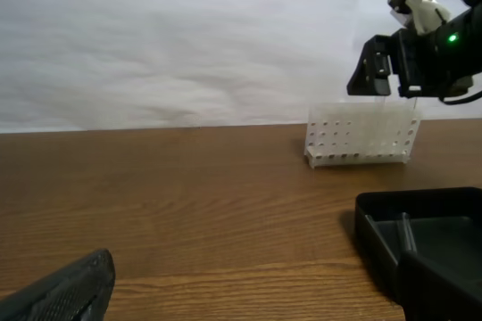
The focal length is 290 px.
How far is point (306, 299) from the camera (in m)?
0.277
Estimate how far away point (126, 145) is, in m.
0.547
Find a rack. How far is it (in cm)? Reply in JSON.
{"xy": [364, 133], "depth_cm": 47.7}
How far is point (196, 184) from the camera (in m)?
0.443
